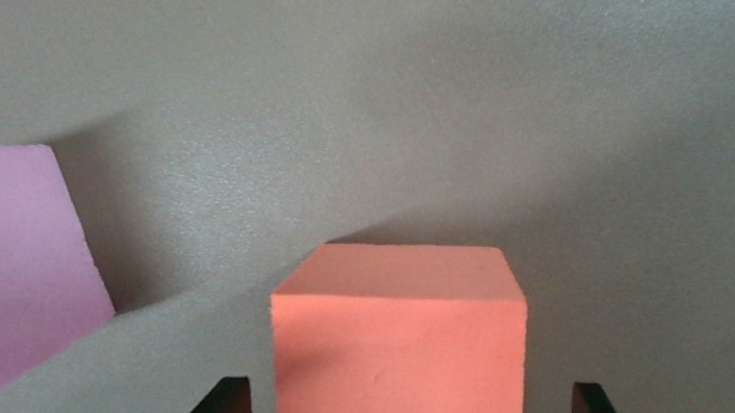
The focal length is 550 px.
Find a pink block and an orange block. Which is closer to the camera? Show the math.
Pink block: at (49, 295), depth ≈ 16.7 cm
Orange block: at (400, 338), depth ≈ 13.4 cm
Comparison: 13.4 < 16.7
Closer: orange block
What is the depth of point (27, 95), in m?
0.181
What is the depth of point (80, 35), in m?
0.179
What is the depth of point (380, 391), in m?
0.136
